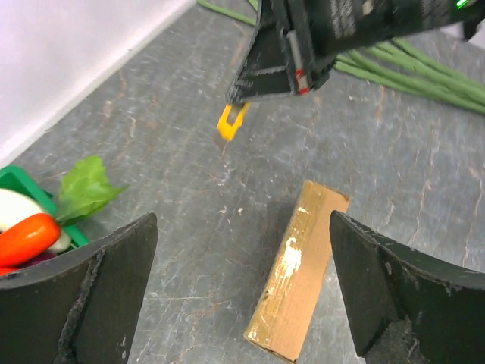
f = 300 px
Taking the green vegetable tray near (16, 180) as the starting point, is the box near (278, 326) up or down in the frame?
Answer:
down
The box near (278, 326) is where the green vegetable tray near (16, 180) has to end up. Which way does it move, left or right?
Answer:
right
